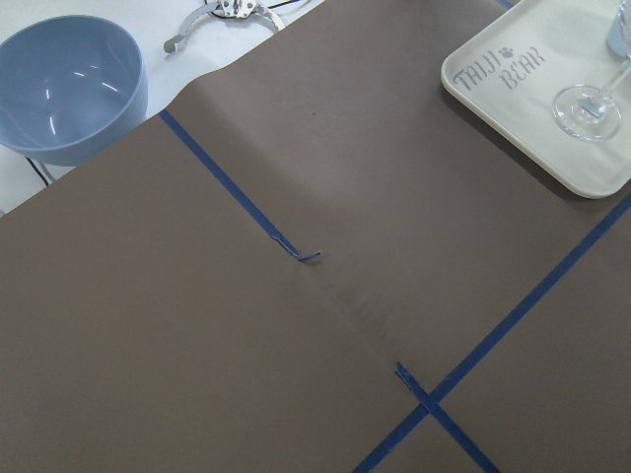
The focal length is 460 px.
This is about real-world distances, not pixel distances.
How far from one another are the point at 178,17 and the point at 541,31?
0.496 m

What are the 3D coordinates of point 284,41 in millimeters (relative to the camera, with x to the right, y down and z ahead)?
(-37, -231, 537)

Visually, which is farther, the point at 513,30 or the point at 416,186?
the point at 513,30

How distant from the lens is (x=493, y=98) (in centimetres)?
49.8

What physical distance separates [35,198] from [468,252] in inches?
17.15

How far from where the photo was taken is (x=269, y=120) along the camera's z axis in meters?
0.496

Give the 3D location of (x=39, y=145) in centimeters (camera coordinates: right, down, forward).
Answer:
(-32.7, -11.1, 54.1)

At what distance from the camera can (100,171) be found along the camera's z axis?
1.567 ft

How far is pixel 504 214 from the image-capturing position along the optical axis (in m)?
0.447

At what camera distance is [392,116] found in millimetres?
494

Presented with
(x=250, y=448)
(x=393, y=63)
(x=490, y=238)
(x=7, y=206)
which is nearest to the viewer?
(x=250, y=448)

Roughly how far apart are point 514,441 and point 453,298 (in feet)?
0.412

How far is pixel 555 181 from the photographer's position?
1.503 ft

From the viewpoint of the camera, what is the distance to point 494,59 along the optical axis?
0.518m

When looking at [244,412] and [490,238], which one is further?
[490,238]

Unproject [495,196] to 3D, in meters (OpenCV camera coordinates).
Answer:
(0.178, -0.042, 0.454)

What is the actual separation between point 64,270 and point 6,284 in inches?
2.20

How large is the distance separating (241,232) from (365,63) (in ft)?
0.799

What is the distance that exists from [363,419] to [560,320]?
0.196 meters

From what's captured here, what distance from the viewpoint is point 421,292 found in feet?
1.381

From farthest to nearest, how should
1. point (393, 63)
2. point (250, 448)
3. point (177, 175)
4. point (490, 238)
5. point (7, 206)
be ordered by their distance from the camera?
1. point (7, 206)
2. point (393, 63)
3. point (177, 175)
4. point (490, 238)
5. point (250, 448)

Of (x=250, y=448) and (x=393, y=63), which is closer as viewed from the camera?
(x=250, y=448)

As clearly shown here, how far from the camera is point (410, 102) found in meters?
0.500
